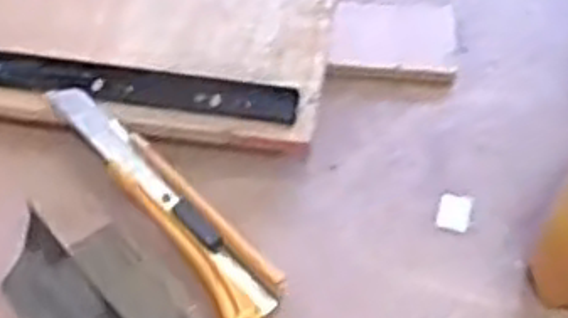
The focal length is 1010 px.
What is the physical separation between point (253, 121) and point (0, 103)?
0.148 meters

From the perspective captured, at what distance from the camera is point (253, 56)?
2.002 feet

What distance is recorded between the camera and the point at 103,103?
0.585 metres

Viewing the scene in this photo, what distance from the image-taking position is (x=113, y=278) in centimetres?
55.0

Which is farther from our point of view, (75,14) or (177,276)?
(75,14)

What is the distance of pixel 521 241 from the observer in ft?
1.876

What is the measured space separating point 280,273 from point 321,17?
0.176m

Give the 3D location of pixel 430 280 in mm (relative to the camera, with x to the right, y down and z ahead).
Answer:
(80, 66, 554)

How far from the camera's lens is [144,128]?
1.893 feet

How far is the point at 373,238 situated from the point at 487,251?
0.213 ft

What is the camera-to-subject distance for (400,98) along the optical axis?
616 mm

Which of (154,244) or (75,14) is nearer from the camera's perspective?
(154,244)

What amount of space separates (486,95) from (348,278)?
0.156m

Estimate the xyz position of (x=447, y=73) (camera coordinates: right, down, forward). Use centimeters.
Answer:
(10.2, -5.4, 62.4)

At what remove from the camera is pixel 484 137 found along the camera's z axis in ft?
1.996

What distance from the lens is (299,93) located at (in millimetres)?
590

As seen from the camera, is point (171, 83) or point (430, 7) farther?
point (430, 7)

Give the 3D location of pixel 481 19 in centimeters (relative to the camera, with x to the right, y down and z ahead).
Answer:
(13.0, -9.2, 65.5)

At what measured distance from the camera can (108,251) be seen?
56.0 centimetres

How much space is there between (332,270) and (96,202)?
138 millimetres

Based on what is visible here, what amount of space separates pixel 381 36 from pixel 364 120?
67mm
